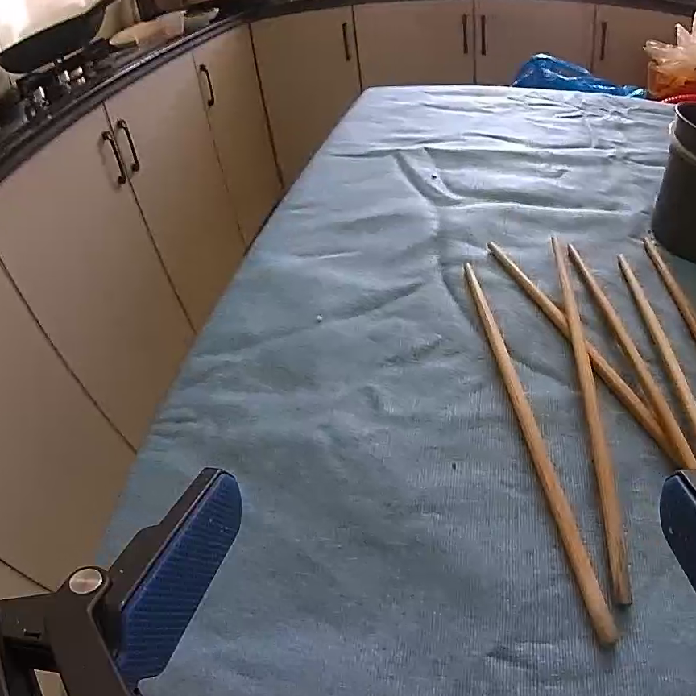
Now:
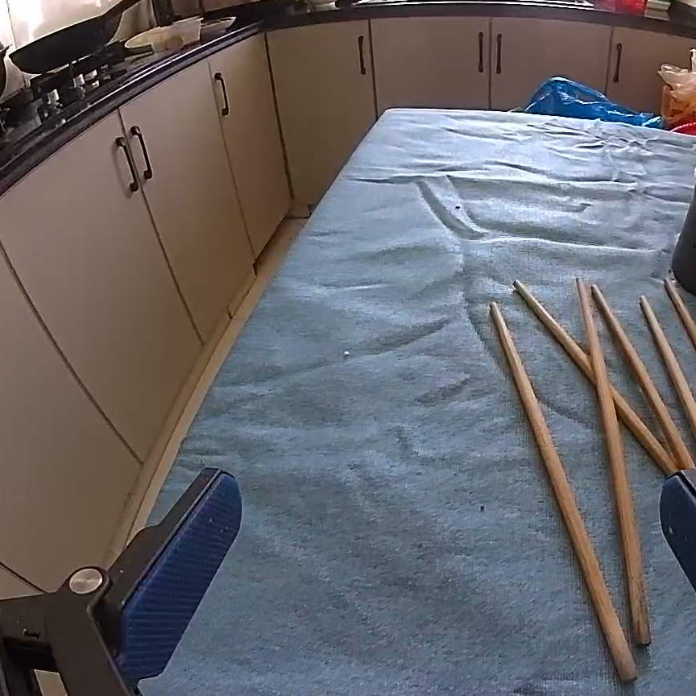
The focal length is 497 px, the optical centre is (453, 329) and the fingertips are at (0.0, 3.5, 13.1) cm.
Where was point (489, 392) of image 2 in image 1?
[461, 351]
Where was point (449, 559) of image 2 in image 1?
[418, 518]
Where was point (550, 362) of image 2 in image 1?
[525, 321]
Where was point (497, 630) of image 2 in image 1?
[468, 591]
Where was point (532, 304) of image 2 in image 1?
[506, 265]
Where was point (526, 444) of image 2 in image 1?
[499, 401]
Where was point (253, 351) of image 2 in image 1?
[227, 321]
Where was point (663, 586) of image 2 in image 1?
[644, 546]
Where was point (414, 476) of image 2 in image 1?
[383, 435]
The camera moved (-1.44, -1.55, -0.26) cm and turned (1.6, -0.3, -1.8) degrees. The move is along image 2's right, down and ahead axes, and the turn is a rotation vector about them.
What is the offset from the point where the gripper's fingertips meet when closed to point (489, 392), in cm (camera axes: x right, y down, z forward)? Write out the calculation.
In image 1: (461, 351)
Lens distortion: small
Corrected for the turn = (461, 351) rotated by (-1.6, 0.3, 1.8) degrees = (463, 365)
Disparity in y = 365 − 392 = -27 px
Pixels from centre = 365 − 329 = 36 px
Depth = (focal length × move down − pixels from centre × move ahead) / disparity = (497 × (-1.55) − 36 × (-0.26)) / (-27) = (-770.35 − (-9.36)) / (-27) = -760.99 / (-27) = 28.2 cm
Right of the camera = (x − centre x) × depth / focal length = (489 − 453) × 28.2 / 497 = 2.0 cm
Down from the camera = (y − centre y) × depth / focal length = (392 − 329) × 28.2 / 497 = 3.6 cm
From the fingertips = (right, down, depth) − fingertips = (2.0, 3.6, 28.2) − (0.0, 3.5, 13.1) = (2.0, 0.1, 15.1) cm
Between the fingers? no
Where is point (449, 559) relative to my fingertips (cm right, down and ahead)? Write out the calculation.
In image 1: (418, 518)
Lens distortion: significant, but it mostly cancels in the depth
Corrected for the turn = (418, 518) rotated by (-1.6, 0.3, 1.8) degrees = (414, 533)
Disparity in x = 414 − 449 = -35 px
Pixels from centre = 414 − 453 = -39 px
Depth = (focal length × move right − pixels from centre × move ahead) / disparity = (497 × (-1.44) − (-39) × (-0.26)) / (-35) = (-715.68 − 10.14) / (-35) = -725.82 / (-35) = 20.7 cm
Right of the camera ≈ -0.2 cm
Down from the camera ≈ 10.4 cm
From the fingertips = (right, down, depth) − fingertips = (-0.2, 10.4, 20.7) − (0.0, 3.5, 13.1) = (-0.2, 6.9, 7.6) cm
Between the fingers? no
